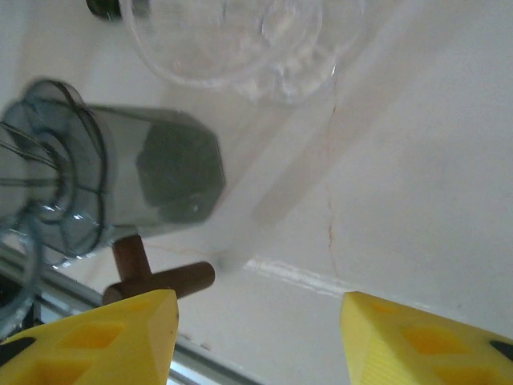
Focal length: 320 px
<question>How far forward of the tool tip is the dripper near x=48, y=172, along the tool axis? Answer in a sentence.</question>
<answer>The forward distance from the fingertips along the tool axis to the dripper near x=48, y=172 is 7.2 cm.</answer>
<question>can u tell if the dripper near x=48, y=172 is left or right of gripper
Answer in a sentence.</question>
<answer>To line up with the dripper near x=48, y=172, the gripper must shift left.</answer>
